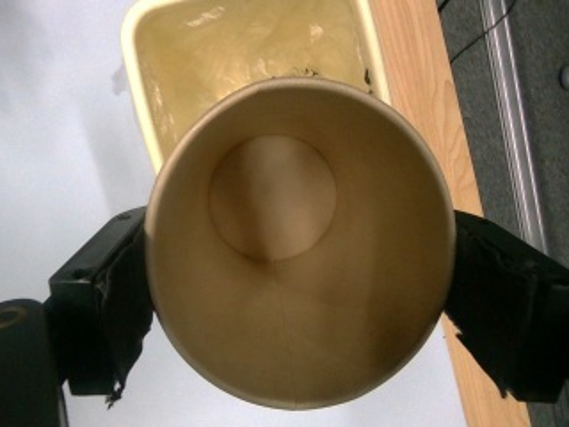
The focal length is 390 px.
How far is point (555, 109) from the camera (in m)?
1.156
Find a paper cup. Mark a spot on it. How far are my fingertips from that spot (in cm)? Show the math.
Where the fingertips would meet: at (287, 235), depth ≈ 11.2 cm
Paper cup: at (299, 241), depth ≈ 17.1 cm
Forward = object depth − fingertip depth = 17.1 − 11.2 = 5.9 cm
Right of the fingertips ≈ 1.0 cm
Down from the fingertips ≈ 0.6 cm
Distance = √(forward² + right² + down²) = √(5.9² + 1.0² + 0.6²) = 6.0 cm
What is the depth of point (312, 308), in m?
0.129
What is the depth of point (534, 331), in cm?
6.7
